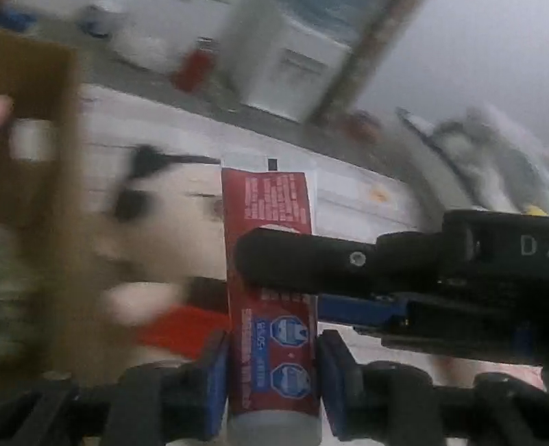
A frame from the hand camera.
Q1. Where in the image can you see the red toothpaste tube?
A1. (275, 333)

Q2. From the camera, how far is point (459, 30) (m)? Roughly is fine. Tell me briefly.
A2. 2.1m.

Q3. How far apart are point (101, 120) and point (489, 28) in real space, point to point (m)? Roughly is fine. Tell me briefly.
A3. approx 2.1m

